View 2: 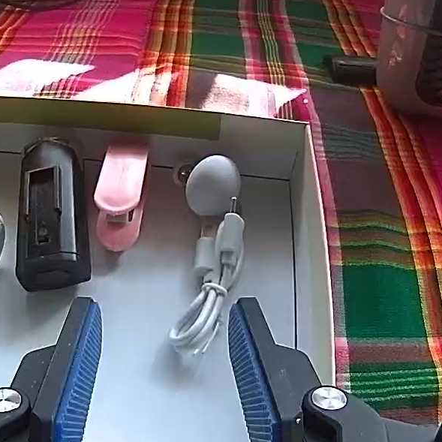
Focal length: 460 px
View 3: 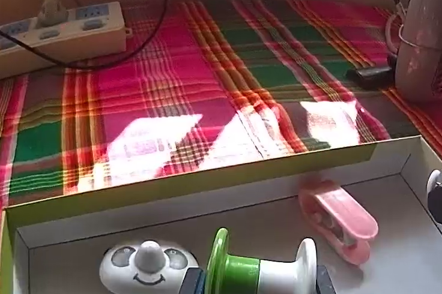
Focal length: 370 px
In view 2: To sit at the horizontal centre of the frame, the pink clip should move right.
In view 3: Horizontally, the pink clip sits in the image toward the right.
